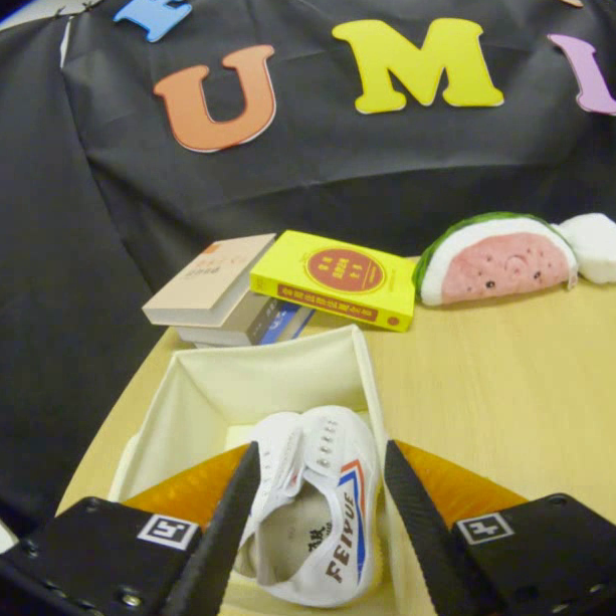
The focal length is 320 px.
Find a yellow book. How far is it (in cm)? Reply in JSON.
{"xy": [335, 278], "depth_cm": 49.3}
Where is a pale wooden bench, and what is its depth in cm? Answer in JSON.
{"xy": [581, 391], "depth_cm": 29.7}
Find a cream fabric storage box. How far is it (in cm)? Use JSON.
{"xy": [239, 391], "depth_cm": 31.8}
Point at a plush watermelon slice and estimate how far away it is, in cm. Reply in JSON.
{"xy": [500, 260], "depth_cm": 44.6}
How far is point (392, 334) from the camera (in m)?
0.480
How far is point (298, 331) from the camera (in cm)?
51.0
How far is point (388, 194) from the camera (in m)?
0.712
